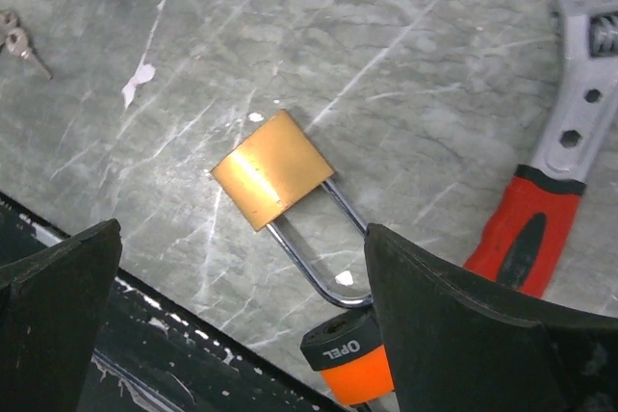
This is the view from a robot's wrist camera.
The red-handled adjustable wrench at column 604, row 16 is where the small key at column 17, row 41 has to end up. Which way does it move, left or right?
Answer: right
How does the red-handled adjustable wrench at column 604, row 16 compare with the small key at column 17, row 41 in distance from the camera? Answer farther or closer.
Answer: closer
